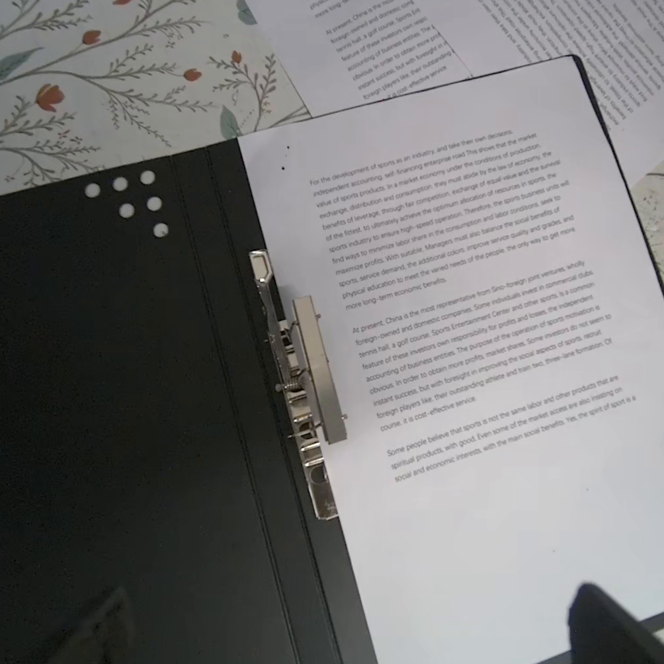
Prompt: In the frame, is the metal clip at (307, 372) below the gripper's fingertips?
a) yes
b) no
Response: b) no

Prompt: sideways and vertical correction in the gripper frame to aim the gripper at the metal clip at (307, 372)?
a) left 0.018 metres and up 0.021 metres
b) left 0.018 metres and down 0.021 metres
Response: b) left 0.018 metres and down 0.021 metres

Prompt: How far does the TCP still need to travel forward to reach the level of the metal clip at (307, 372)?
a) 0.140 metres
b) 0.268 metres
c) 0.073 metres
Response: a) 0.140 metres

